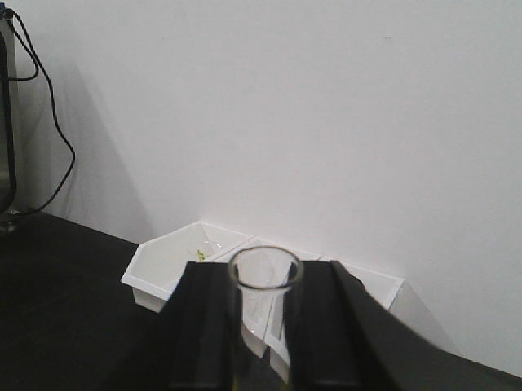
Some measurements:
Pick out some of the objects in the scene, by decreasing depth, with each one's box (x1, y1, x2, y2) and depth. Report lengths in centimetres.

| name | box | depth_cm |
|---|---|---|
| white plastic bin | [122, 222, 252, 312] | 84.5 |
| white plastic bin | [321, 256, 404, 310] | 74.1 |

